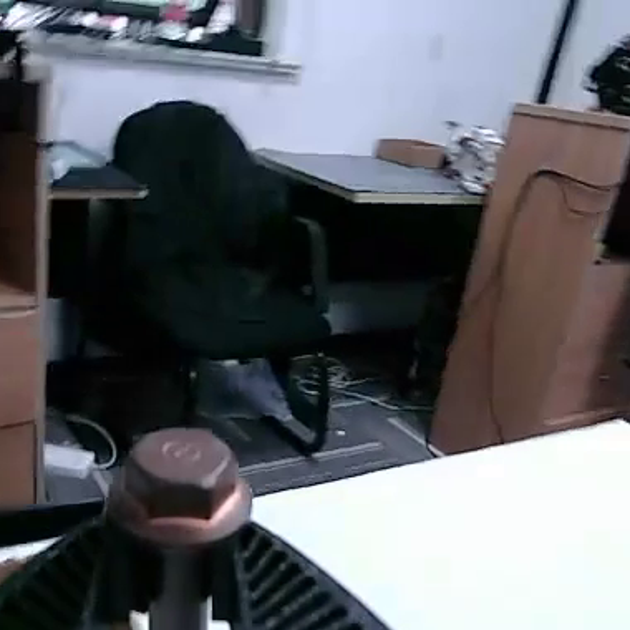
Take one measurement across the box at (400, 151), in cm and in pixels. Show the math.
Physical size ≈ 20.7 cm
Endpoints: (376, 149), (442, 156)
Size in pixels = √((442 - 376)² + (156 - 149)²) = 66 px
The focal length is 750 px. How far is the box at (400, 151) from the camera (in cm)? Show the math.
Distance from the camera = focal length · physical size / size in pixels = 750 · 20.7 / 66 = 235.2 cm
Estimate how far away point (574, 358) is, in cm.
180.2
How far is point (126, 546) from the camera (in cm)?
11.7
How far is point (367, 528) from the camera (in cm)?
50.8
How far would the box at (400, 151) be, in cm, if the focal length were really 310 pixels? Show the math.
Distance from the camera = focal length · physical size / size in pixels = 310 · 20.7 / 66 = 97.2 cm
